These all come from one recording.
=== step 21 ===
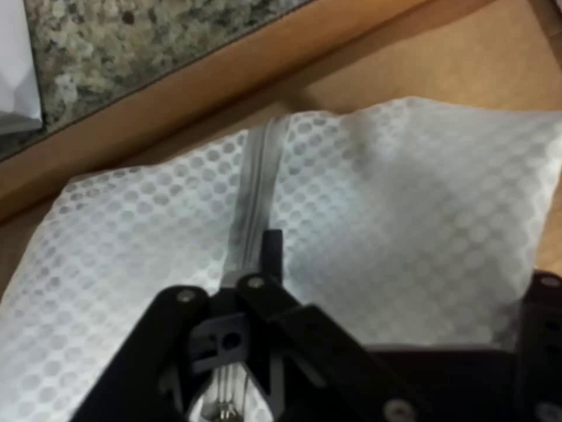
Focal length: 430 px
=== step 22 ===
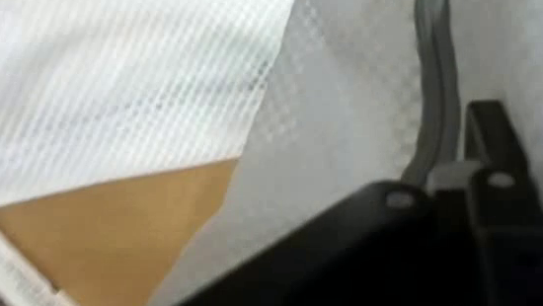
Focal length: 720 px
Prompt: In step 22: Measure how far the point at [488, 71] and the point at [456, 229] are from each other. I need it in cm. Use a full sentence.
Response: Taking depth into account, the point at [488, 71] and the point at [456, 229] are 5.6 cm apart.

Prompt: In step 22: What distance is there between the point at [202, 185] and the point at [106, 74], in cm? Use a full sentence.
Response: distance from the point at [202, 185] to the point at [106, 74] is roughly 10.6 cm

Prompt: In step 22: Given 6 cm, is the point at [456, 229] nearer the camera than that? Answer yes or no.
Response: No.

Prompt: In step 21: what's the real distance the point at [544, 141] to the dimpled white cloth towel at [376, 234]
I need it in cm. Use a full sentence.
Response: A straight line from the point at [544, 141] to the dimpled white cloth towel at [376, 234] would be 6.0 cm long.

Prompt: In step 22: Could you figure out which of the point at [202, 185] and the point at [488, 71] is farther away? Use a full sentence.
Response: Between the point at [202, 185] and the point at [488, 71], the one lying at greater depth is the point at [202, 185].

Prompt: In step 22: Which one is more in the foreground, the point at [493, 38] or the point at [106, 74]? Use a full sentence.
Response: Of the point at [493, 38] and the point at [106, 74], the lower depth value goes to the point at [493, 38].

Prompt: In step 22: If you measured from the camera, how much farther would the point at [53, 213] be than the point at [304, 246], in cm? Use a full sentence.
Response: The depth gap between the point at [304, 246] and the farther point at [53, 213] is 38.9 cm.

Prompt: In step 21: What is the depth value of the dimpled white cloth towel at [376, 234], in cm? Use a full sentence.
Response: Judging by eye, the dimpled white cloth towel at [376, 234] is 14.6 cm from the camera.

